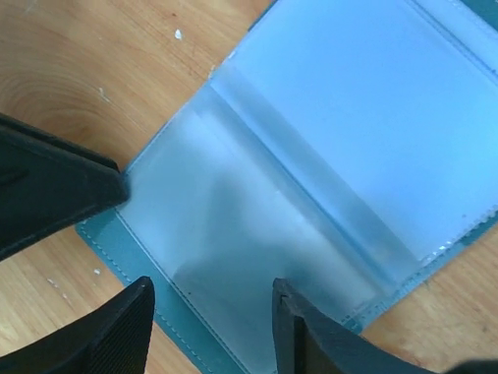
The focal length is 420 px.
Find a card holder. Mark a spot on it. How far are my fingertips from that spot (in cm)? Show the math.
Where the fingertips would meet: pixel (212, 289), depth ≈ 14.9 cm
Card holder: pixel (388, 115), depth ≈ 14.0 cm
Forward = object depth - fingertip depth = 14.0 - 14.9 = -0.9 cm
Right of the fingertips ≈ 5.9 cm
Down from the fingertips ≈ -5.9 cm
Total distance = √(forward² + right² + down²) = √((-0.9)² + 5.9² + (-5.9)²) = 8.4 cm
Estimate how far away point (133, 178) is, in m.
0.174
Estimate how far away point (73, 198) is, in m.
0.154
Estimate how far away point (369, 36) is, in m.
0.140
